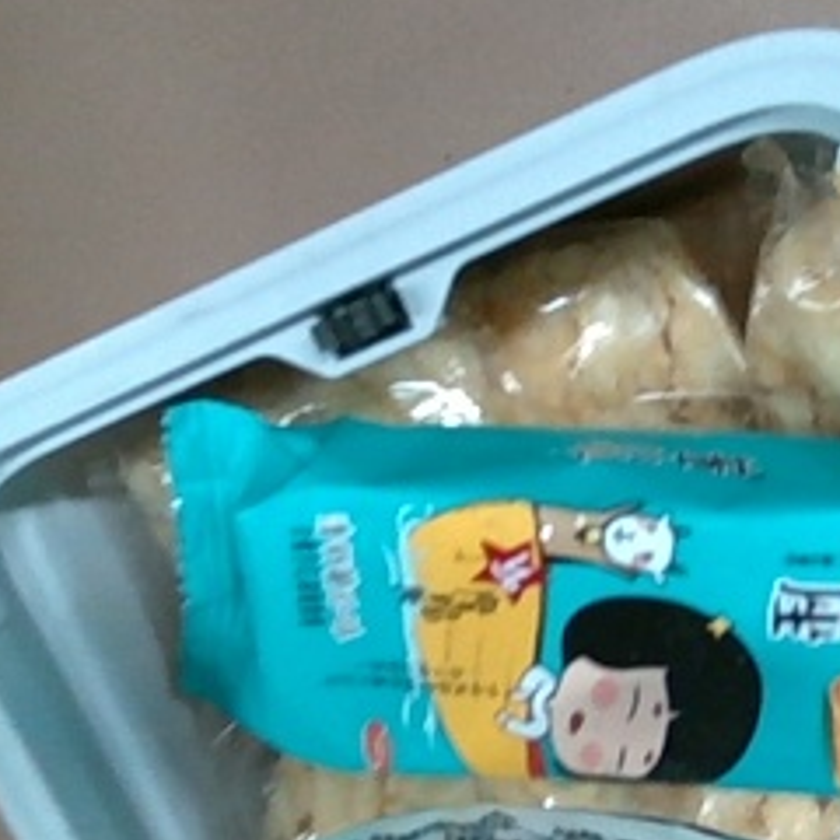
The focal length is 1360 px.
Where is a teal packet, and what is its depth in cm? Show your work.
Pixel: (771, 614)
Edge pixels: (587, 777), (598, 430)
Size in the image = √((598 - 587)² + (777 - 430)²) = 347 px
Real size ≈ 4.8 cm
Distance from the camera = focal length · real size / size in the image = 1360 · 4.8 / 347 = 18.8 cm
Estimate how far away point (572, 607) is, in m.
0.18
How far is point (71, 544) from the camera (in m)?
0.21
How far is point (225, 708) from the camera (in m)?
0.21
